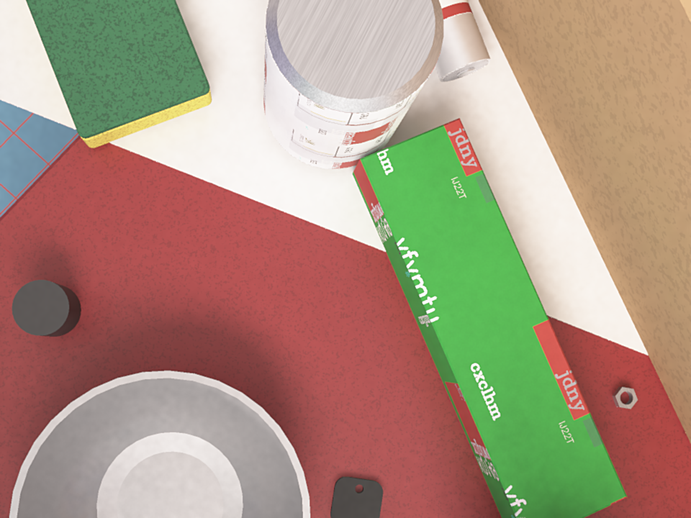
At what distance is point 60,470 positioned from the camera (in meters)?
0.44

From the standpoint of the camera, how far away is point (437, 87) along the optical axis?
492 millimetres

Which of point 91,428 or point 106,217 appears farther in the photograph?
point 106,217

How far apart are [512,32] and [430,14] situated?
0.12 metres

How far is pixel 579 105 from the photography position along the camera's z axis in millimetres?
438

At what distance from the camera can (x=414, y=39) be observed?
367 millimetres

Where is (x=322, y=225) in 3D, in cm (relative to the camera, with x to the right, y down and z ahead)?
(-1.1, -1.6, 48.1)

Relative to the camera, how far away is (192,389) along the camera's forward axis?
439mm

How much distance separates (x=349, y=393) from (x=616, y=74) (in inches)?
7.50

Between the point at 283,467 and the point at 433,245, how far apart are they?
0.386 ft

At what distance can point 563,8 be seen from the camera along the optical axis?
0.41 meters

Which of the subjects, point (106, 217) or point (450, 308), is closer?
point (450, 308)

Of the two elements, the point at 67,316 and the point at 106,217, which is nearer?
the point at 67,316

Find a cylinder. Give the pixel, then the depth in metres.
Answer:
[46, 309], 0.437 metres

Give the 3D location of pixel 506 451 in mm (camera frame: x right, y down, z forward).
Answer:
(70, 84, 439)

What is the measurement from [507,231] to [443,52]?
92mm

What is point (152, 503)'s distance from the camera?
0.46 metres

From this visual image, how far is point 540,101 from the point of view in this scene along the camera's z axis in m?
0.48

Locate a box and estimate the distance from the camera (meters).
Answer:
(486,327), 0.444 meters
